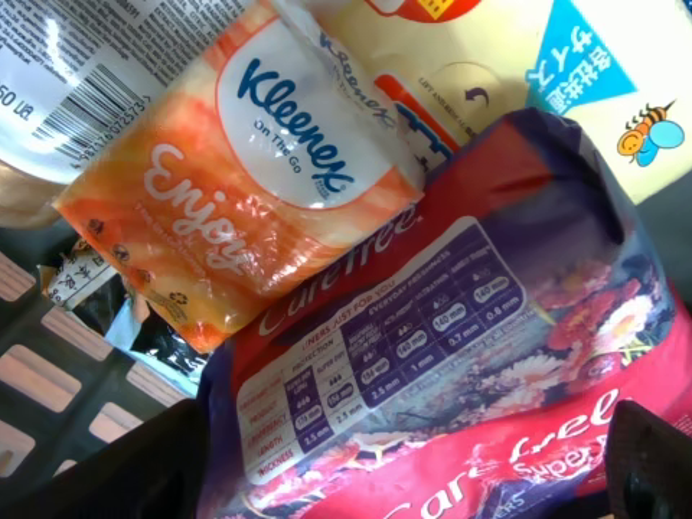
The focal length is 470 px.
Operator: Is more or less of the bottle @ 23,87 found on the photo's right half than on its left half?
A) less
B) more
Robot: A
Operator: Which side edge of the image is the bag @ 557,72 not close to, right or left?
A) right
B) left
Robot: B
Operator: If I poke the left side of the bottle @ 23,87, as seen in the image, does it move closer to the purple-and-red plastic pack @ 470,359?
A) no
B) yes
Robot: B
Operator: Suppose the right side of the image were blacked out. Would the purple-and-red plastic pack @ 470,359 be hidden?
A) no
B) yes
Robot: B
